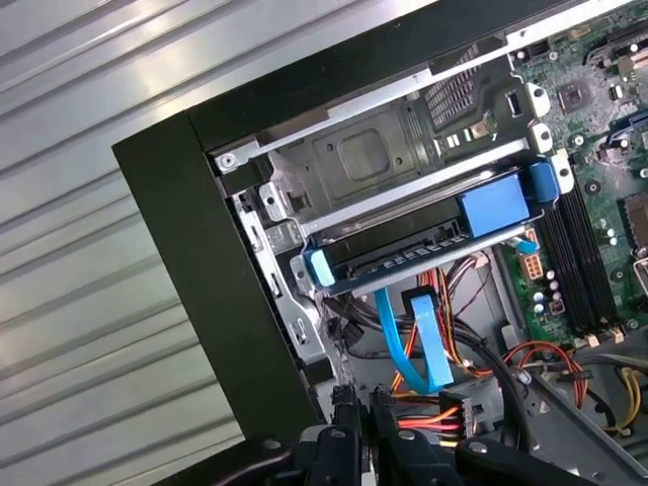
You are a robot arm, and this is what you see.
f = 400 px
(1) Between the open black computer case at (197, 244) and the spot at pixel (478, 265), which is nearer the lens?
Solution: The open black computer case at (197, 244) is closer.
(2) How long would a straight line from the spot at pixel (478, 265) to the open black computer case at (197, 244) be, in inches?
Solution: Around 9.4in, point to point.
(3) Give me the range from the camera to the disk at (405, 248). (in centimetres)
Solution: Looks like 18.9cm.
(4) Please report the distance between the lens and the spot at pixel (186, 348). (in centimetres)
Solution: Looks like 36.5cm.
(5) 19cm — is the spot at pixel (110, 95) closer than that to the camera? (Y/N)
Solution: N
